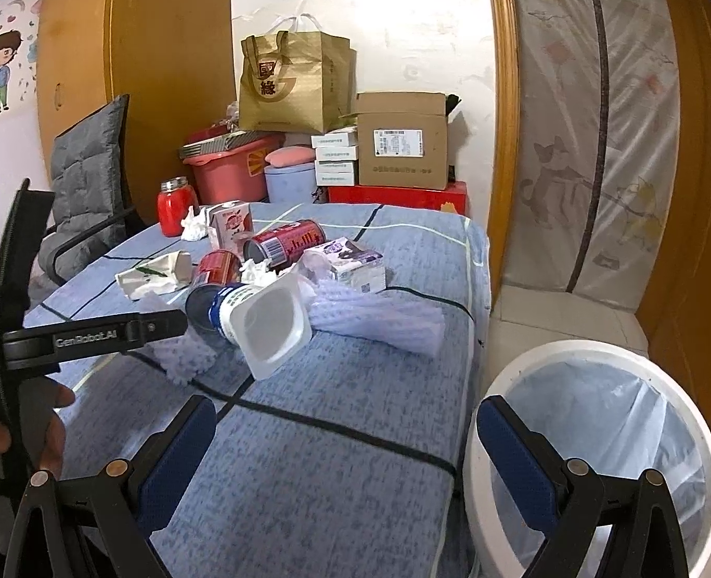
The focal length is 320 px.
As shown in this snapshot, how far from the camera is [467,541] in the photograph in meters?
0.130

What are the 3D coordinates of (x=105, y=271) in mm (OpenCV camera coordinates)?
(-413, -38, 412)

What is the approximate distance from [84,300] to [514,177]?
109.9 cm

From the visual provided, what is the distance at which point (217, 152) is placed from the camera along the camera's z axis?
828mm

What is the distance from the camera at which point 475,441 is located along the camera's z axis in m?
0.163

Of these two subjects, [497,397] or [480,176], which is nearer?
[497,397]

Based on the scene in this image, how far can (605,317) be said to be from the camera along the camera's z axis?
42.77 inches

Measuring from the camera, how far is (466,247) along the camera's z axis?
428mm

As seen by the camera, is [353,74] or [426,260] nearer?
[426,260]

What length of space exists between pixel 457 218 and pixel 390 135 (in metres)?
0.413

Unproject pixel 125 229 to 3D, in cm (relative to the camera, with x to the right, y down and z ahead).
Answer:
(-54.4, -15.3, 60.9)

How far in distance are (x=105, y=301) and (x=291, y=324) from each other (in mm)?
294

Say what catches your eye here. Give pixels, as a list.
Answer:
- white bin (602, 461)

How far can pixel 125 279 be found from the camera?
0.300 m

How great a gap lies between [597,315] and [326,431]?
142.1 cm

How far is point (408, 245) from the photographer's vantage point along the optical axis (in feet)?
1.307

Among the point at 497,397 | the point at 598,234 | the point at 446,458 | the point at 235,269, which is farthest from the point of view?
the point at 598,234

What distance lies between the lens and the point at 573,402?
0.767 feet
